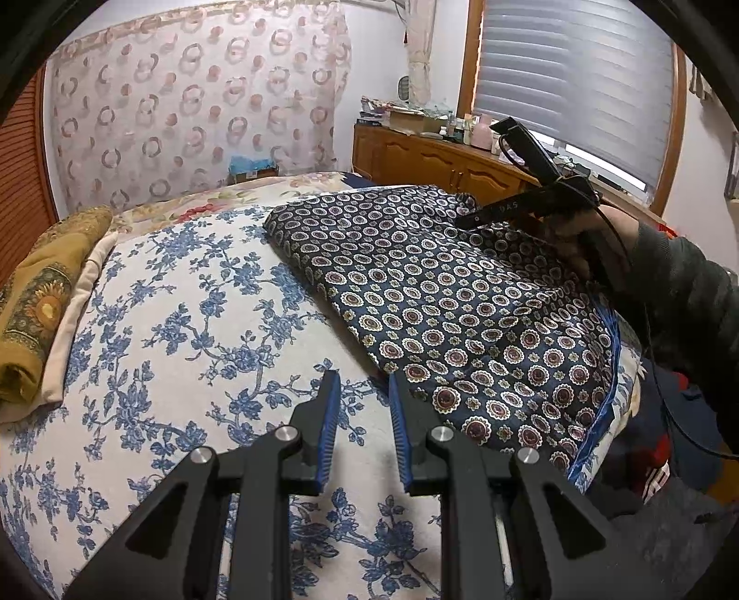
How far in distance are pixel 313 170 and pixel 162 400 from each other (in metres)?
2.269

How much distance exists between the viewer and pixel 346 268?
251mm

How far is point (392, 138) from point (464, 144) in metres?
0.512

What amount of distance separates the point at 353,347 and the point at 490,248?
0.206m

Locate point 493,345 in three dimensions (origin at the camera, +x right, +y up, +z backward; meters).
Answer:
(0.096, -0.029, -0.198)

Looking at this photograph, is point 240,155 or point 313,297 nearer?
point 313,297

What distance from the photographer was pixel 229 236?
30.9 cm

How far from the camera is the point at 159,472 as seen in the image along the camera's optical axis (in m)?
0.108

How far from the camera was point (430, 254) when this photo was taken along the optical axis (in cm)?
28.3

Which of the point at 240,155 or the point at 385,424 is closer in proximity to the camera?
the point at 385,424

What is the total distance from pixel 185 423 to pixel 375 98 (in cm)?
260.5

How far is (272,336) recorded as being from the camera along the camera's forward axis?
19.9 cm

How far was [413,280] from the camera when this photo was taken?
9.84 inches

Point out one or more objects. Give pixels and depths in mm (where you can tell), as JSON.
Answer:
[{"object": "dark sleeve", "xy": [684, 296]}, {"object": "mustard-yellow cushion", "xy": [42, 300]}, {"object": "blinds", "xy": [578, 79]}, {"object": "wooden cabinet", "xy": [439, 162], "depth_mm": 1503}, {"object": "dark navy garment", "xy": [462, 314], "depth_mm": 222}]

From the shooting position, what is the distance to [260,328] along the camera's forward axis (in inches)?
8.04

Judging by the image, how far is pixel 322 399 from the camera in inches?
3.85

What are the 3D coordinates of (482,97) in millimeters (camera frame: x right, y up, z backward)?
(825, 1488, -1481)

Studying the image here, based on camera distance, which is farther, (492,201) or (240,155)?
(240,155)
